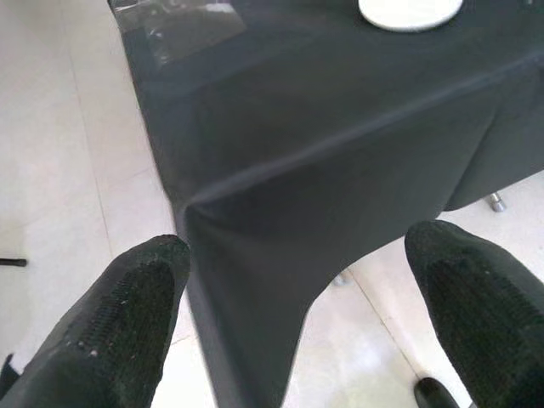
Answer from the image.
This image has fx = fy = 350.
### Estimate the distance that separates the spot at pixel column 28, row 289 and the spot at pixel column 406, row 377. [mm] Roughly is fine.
901

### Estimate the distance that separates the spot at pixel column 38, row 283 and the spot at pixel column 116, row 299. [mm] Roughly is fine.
984

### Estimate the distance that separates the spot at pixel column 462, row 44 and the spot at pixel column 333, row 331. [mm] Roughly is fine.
646

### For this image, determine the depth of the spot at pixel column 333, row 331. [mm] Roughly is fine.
747

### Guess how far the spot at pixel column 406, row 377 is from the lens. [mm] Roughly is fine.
687

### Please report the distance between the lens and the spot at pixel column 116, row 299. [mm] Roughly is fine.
67

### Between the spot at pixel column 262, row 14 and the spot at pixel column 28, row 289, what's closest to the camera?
spot at pixel column 262, row 14

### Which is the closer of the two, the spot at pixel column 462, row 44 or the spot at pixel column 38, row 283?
spot at pixel column 462, row 44

